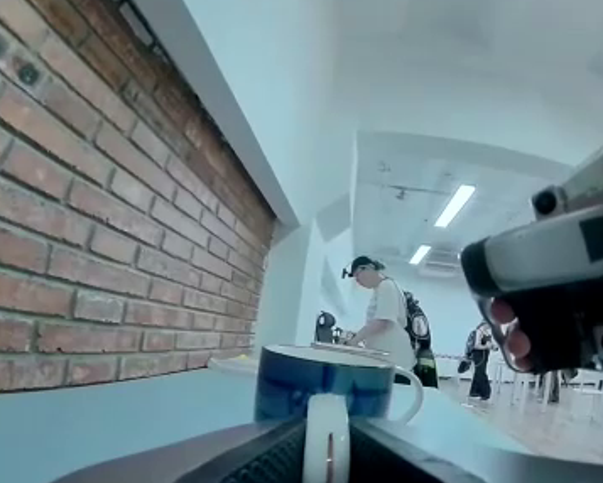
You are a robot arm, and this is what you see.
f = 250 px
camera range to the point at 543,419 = 187.5 centimeters
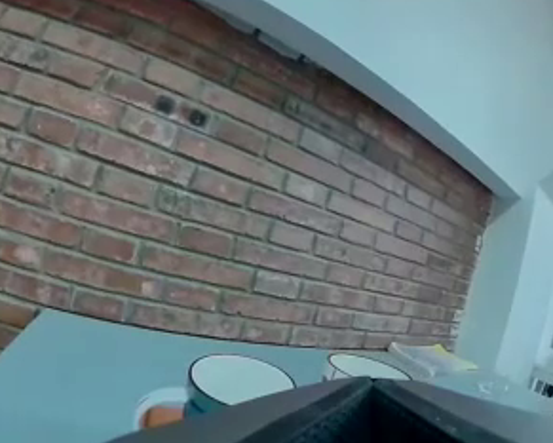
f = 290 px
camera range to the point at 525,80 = 76.7 centimeters
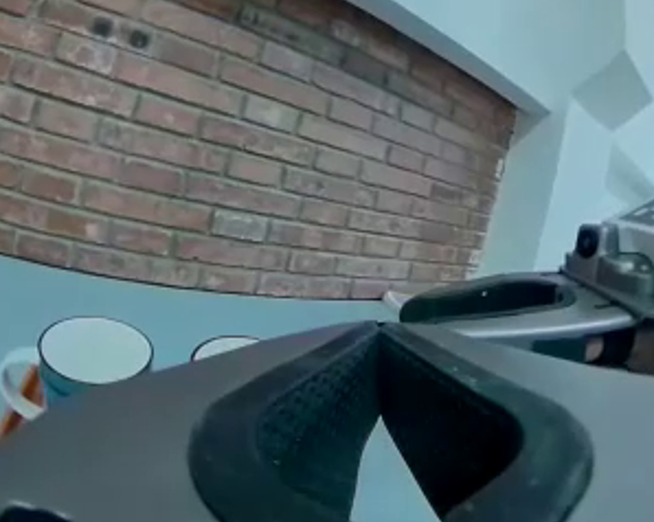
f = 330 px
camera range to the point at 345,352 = 9.9 centimeters
